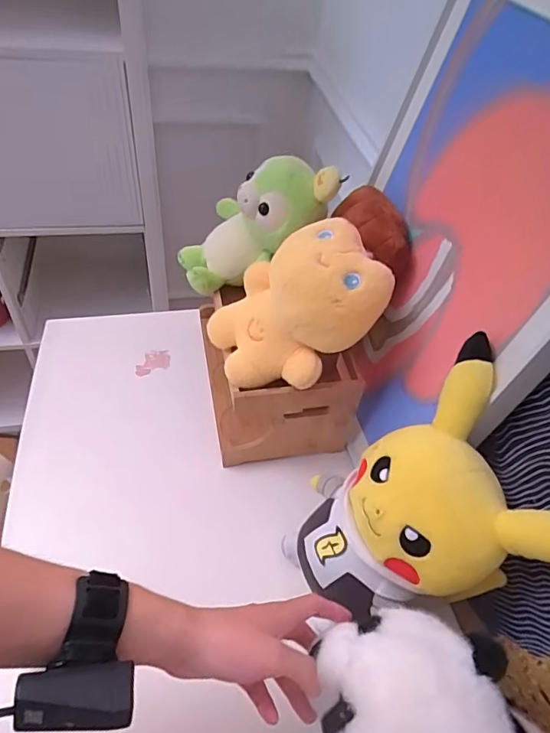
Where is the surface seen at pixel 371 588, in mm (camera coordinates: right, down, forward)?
(103, 238, 528)

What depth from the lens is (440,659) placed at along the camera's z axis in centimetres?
37.3

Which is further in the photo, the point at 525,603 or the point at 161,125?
the point at 161,125

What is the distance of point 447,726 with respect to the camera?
1.104 ft

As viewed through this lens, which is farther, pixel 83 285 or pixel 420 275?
pixel 83 285

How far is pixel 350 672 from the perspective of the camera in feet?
1.261

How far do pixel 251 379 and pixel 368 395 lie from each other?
204mm

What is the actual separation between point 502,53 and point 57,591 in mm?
659

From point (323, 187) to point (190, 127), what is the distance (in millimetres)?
941

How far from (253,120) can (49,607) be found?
1.365 meters

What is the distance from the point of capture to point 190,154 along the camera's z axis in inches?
60.73

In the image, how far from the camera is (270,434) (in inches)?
27.60

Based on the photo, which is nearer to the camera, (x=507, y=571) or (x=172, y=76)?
(x=507, y=571)

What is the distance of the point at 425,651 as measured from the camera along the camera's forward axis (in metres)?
0.378

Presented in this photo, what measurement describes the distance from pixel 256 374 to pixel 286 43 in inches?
36.65

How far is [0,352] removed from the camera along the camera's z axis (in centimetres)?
132.9

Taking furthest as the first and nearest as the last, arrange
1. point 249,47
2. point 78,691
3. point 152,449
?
point 249,47
point 152,449
point 78,691

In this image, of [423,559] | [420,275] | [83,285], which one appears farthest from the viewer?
[83,285]

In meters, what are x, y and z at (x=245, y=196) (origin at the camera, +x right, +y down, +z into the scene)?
(-0.041, -0.238, 0.690)

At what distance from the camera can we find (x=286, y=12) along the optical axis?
106.9 centimetres

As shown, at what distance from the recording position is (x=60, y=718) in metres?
0.301

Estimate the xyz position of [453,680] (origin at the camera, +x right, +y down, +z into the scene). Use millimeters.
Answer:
(130, 229, 360)

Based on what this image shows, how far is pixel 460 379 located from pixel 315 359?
178mm
